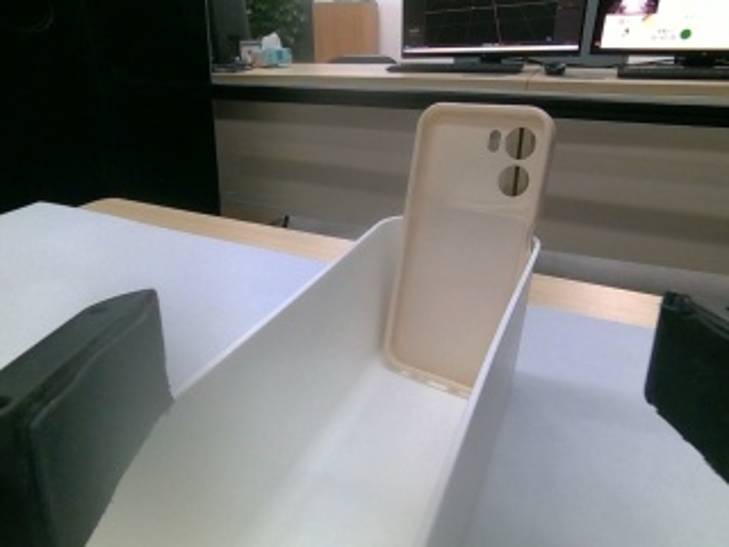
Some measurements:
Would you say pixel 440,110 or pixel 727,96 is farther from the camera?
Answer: Pixel 727,96.
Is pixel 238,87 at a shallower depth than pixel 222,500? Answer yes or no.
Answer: No.
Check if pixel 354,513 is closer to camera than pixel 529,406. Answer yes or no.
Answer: Yes.
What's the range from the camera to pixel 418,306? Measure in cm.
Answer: 31.8 centimeters.
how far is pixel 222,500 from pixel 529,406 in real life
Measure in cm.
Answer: 18.9 centimeters.
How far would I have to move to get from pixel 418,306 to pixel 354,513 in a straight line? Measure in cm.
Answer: 13.1 centimeters.
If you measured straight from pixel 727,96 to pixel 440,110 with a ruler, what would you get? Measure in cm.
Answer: 98.1 centimeters.
